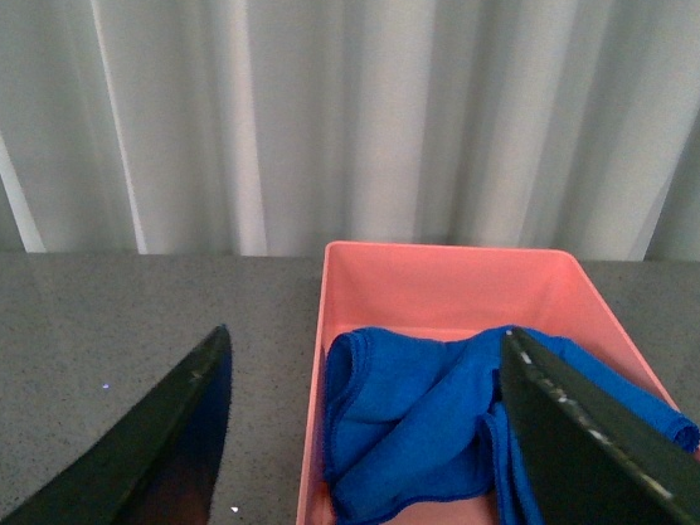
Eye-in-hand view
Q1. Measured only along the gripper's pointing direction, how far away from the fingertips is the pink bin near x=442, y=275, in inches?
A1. About 14 inches.

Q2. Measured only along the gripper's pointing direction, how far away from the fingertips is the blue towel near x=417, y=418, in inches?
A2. About 7 inches.

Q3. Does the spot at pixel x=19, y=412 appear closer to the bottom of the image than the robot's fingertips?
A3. Yes.

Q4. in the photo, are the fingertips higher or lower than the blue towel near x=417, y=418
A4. Higher.

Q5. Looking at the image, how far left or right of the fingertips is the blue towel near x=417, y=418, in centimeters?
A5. Right by 7 centimeters.

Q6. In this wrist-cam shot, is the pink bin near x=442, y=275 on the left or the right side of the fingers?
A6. Right.

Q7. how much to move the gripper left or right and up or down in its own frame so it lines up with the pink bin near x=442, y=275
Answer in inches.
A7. Right by 5 inches and down by 9 inches.

